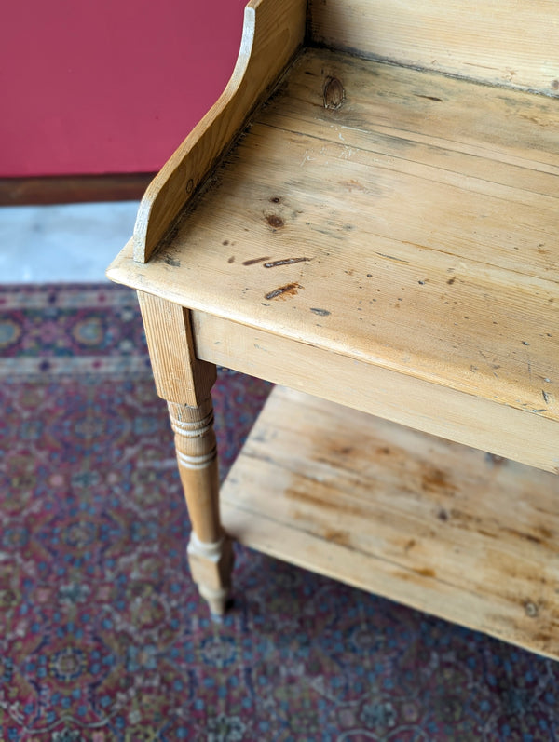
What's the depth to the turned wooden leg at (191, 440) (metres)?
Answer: ~1.70 m.
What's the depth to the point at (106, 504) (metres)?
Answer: ~2.32 m.
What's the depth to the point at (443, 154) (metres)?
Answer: ~1.57 m.
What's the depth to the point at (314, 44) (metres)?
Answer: ~1.72 m.
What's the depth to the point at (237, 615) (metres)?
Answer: ~2.17 m.
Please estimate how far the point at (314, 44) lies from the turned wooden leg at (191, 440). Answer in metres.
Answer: ~0.65 m.
